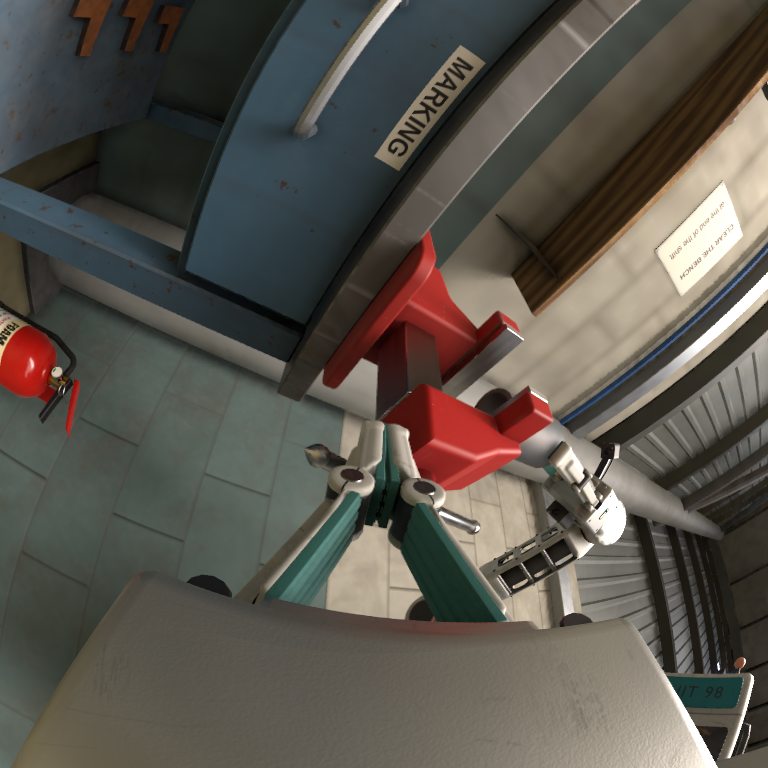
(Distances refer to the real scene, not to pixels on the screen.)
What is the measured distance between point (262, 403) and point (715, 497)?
4.84 metres

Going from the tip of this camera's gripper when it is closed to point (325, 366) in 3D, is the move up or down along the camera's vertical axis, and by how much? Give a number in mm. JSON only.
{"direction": "up", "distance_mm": 54}

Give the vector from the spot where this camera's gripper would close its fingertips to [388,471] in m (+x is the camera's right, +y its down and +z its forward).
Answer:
(0.003, -0.001, -0.035)

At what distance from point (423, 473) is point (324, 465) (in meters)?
0.07

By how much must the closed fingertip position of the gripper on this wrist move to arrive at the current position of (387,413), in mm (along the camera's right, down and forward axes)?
(4, -14, 81)

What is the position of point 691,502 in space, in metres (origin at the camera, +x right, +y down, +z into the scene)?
(3.397, 1.309, 2.543)

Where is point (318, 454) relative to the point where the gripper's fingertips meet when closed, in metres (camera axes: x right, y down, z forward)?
(-0.030, -0.002, -0.007)

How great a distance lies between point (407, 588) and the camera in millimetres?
943

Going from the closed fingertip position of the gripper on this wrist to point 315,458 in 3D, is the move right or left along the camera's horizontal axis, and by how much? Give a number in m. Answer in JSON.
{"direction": "left", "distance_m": 0.032}

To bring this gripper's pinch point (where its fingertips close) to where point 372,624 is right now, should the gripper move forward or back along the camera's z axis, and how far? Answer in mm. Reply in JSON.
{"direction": "back", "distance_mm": 119}

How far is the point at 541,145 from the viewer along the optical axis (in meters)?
0.69

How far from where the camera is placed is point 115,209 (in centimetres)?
72.7

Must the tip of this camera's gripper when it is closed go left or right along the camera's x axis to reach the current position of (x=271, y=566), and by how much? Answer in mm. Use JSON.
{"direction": "left", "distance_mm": 28}

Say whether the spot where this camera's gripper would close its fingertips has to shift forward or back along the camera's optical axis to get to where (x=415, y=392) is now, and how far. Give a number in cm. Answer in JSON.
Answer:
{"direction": "forward", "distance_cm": 5.8}

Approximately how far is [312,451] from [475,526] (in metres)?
0.15

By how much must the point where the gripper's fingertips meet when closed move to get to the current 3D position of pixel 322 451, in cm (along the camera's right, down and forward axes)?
(-2.9, -0.3, -0.6)

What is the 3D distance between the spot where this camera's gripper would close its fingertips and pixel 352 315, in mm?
165

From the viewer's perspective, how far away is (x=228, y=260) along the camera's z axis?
28.1 cm

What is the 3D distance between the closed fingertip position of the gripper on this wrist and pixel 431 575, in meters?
0.08

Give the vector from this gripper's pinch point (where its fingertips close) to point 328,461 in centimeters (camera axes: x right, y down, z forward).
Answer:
(-2.6, 0.2, -0.4)
